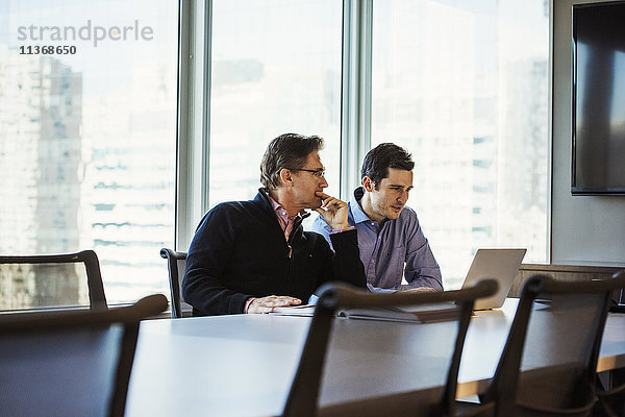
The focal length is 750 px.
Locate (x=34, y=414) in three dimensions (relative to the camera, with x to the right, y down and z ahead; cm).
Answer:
(-33, 25, 90)

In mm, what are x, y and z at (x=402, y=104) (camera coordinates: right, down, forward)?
(622, -716, 5207)

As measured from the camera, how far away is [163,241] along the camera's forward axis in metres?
3.96

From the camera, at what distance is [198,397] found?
127 centimetres

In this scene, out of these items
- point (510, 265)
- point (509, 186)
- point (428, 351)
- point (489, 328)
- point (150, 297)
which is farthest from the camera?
point (509, 186)

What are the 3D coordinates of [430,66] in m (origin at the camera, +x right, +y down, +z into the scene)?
(0.81, -0.97, 5.14)

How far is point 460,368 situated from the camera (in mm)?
1558

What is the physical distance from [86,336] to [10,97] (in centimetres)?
272

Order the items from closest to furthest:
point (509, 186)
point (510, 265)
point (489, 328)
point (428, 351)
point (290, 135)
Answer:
point (428, 351) → point (489, 328) → point (510, 265) → point (290, 135) → point (509, 186)

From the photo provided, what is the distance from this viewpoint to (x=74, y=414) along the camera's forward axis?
94 centimetres

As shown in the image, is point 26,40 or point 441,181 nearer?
point 26,40

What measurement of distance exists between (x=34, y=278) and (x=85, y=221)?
1478 millimetres

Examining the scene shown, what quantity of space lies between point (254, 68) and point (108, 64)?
1.00 meters

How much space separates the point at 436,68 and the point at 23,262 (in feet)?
11.8

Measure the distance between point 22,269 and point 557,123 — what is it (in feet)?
11.9

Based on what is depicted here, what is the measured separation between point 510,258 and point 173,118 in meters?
2.08

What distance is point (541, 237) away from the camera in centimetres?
480

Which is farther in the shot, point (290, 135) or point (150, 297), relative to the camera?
point (290, 135)

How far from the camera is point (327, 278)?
3.29 metres

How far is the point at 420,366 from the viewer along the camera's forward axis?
1307 mm

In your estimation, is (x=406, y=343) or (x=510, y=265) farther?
(x=510, y=265)

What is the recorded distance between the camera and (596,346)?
1.57m

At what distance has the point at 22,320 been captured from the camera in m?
0.84
